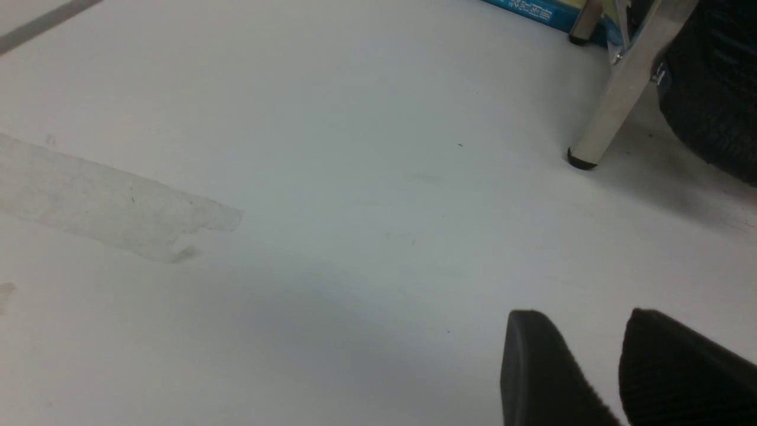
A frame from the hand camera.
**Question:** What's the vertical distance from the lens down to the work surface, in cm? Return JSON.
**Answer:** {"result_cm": 20.6}

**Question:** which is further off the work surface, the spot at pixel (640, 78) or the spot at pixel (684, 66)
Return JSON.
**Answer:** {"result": "spot at pixel (684, 66)"}

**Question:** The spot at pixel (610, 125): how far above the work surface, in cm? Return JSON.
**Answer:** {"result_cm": 3.6}

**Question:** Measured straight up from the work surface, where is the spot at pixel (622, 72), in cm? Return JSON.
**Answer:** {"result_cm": 7.0}

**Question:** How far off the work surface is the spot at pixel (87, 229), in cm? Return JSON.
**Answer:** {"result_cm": 0.0}

